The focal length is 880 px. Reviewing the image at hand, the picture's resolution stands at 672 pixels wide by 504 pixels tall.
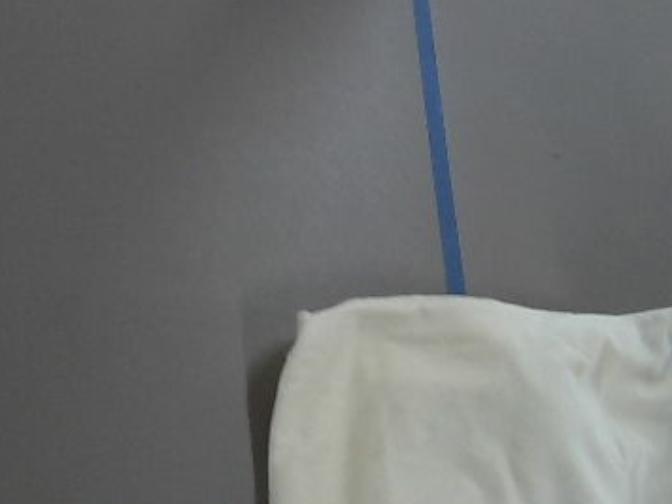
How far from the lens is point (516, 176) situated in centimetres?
45.4

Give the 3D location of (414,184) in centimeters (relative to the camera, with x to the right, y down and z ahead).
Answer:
(3.8, -3.3, 42.6)

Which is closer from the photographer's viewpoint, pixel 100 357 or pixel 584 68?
pixel 100 357

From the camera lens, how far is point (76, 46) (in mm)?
382

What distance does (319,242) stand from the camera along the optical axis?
0.394 metres

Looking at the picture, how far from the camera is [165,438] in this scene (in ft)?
1.102

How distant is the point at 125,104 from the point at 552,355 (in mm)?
212

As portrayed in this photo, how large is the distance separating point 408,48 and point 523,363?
18.2 cm

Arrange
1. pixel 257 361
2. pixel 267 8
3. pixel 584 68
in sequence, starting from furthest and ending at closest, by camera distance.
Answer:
pixel 584 68 → pixel 267 8 → pixel 257 361

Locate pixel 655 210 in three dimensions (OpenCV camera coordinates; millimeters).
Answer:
(178, -23, 485)

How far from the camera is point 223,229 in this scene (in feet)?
1.240

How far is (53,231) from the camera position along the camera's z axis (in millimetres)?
349

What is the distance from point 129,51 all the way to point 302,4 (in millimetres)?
95

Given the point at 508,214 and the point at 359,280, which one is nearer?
the point at 359,280

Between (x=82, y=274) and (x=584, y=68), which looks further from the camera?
(x=584, y=68)

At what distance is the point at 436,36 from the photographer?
46.7cm

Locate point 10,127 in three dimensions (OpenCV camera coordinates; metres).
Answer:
(-0.131, -0.050, 0.358)

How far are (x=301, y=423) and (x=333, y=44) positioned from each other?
0.196m

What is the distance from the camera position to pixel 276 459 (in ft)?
1.103

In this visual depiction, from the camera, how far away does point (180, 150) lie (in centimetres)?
38.4

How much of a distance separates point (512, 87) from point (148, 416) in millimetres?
265

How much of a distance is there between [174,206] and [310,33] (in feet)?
0.396

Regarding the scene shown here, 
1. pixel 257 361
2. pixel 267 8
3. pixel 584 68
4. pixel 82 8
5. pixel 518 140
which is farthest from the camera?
pixel 584 68
